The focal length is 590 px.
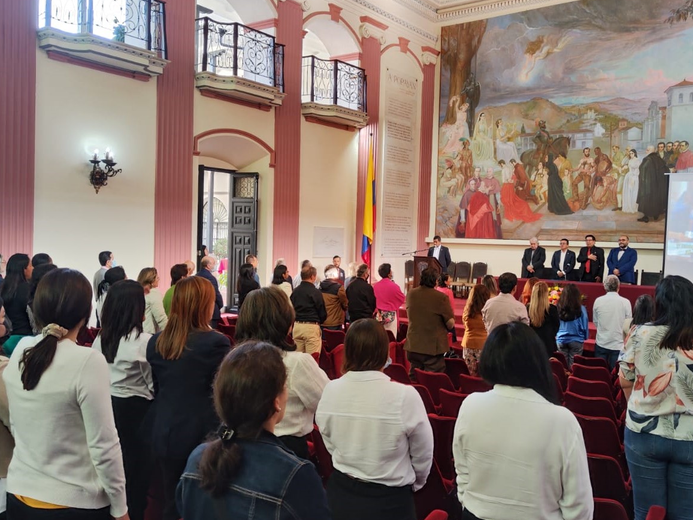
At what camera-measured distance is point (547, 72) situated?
1302 centimetres

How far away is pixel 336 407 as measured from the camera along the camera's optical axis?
6.78ft

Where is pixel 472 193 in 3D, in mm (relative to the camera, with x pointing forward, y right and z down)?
(13942, 2962, -1572)

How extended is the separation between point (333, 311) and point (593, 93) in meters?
8.85

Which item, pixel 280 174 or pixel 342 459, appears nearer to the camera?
pixel 342 459

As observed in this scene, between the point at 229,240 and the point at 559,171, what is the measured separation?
23.5 ft

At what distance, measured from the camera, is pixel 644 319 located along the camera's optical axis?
3.13 meters

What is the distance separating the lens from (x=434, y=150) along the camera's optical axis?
1450 centimetres

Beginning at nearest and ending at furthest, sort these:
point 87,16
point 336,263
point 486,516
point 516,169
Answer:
point 486,516
point 87,16
point 336,263
point 516,169

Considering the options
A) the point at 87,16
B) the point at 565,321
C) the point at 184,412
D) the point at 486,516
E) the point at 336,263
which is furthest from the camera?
the point at 336,263

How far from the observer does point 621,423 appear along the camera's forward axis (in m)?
4.01

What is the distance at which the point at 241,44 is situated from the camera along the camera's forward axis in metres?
10.5

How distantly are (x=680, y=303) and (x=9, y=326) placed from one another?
4.09 meters

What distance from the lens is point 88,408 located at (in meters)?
1.78

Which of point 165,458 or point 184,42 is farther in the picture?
point 184,42

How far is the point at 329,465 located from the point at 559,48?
1238 centimetres

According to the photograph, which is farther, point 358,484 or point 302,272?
point 302,272

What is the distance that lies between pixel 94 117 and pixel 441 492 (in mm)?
7540

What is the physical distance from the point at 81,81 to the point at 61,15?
0.88m

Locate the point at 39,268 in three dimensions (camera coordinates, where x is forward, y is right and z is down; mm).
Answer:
(4607, -2372, 67)

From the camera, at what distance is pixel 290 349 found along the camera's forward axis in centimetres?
249

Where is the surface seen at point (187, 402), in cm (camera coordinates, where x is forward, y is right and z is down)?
(238, -64, 57)

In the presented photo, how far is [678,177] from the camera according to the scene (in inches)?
403
